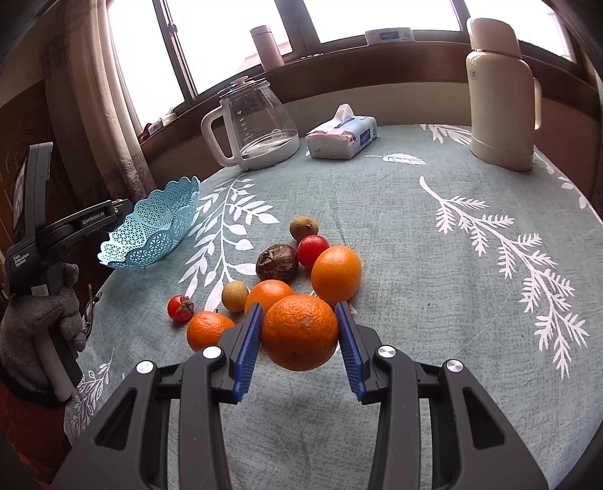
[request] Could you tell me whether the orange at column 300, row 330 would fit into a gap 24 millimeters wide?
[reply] Nope
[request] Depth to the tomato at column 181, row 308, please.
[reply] 191 millimeters
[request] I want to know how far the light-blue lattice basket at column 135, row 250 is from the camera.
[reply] 236 millimeters
